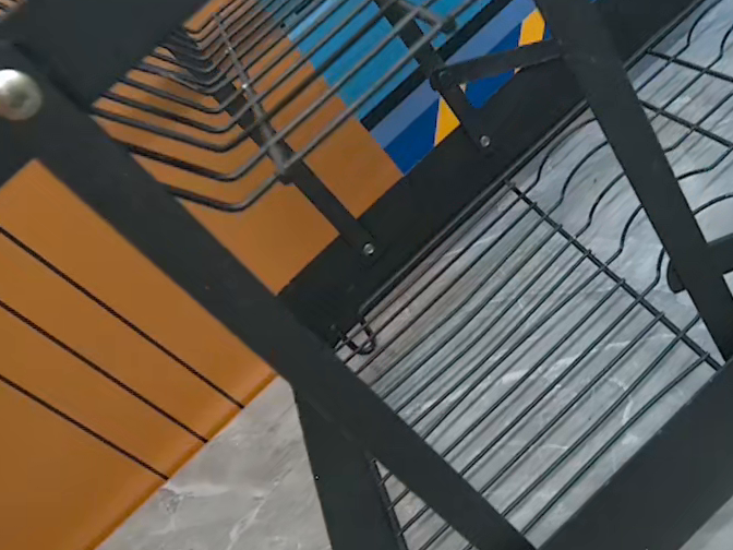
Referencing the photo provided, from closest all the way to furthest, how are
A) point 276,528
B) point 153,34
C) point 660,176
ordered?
1. point 153,34
2. point 660,176
3. point 276,528

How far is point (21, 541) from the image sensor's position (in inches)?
24.42

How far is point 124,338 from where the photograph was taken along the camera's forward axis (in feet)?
1.904

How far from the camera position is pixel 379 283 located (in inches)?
19.21

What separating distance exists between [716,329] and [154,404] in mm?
473

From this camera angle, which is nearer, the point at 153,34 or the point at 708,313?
the point at 153,34

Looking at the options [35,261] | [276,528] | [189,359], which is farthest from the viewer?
[189,359]

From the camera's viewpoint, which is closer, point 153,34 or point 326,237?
point 153,34

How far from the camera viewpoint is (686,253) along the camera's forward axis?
195 mm

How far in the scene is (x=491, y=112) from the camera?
460 mm

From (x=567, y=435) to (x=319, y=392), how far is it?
0.606 feet

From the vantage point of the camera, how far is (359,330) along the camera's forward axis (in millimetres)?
496

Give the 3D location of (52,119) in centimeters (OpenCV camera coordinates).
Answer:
(-5.2, -2.5, 15.4)

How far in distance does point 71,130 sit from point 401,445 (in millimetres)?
99

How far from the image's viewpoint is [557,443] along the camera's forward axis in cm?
33.8

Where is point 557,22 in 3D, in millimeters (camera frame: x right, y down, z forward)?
(43, -54, 163)

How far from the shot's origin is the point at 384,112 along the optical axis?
559 mm

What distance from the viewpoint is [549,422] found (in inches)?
13.08

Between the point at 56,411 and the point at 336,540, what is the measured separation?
0.349 meters

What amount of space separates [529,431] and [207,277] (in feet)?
0.740

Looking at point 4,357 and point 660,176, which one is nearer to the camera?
point 660,176

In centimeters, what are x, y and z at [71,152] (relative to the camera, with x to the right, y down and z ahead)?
(-5.0, -2.1, 15.7)

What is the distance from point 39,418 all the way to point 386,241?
272mm
